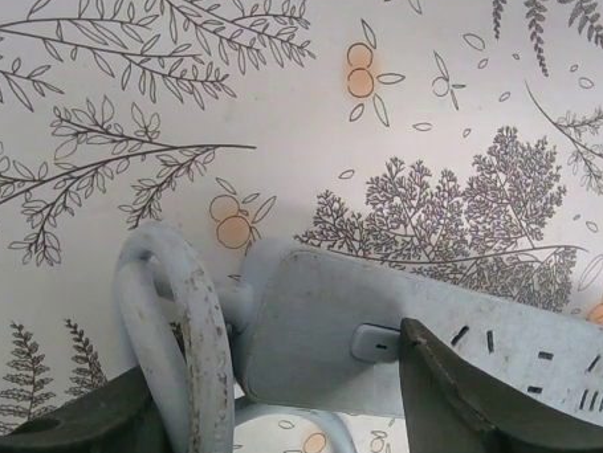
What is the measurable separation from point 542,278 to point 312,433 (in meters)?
0.115

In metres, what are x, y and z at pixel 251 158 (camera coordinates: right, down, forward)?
(-0.015, -0.020, 0.154)

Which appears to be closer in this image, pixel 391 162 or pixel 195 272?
pixel 195 272

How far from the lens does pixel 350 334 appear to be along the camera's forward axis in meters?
0.138

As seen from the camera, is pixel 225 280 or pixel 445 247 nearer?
pixel 225 280

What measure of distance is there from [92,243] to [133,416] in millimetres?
73

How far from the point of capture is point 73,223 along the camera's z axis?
0.444 feet

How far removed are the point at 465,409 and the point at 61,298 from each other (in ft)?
0.347

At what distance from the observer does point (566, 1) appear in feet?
0.654

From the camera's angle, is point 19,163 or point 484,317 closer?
point 19,163

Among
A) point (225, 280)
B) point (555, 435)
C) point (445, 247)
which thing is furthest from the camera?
point (445, 247)

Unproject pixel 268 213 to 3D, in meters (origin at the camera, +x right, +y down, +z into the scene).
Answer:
(-0.010, -0.004, 0.158)

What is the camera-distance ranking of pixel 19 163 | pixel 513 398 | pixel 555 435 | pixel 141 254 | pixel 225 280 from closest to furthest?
pixel 555 435
pixel 513 398
pixel 141 254
pixel 19 163
pixel 225 280

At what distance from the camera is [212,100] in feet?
0.484

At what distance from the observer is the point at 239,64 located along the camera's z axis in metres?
0.149

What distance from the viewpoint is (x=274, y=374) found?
0.130 m

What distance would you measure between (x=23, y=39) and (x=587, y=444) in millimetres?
140

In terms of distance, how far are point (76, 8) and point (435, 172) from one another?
0.120 meters

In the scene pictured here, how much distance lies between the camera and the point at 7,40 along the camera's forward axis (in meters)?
0.125

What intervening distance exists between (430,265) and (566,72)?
0.311ft

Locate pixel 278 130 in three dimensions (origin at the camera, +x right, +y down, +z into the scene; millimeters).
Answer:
(-7, -28, 157)

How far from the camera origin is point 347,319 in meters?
0.138

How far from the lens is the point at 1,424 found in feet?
0.436
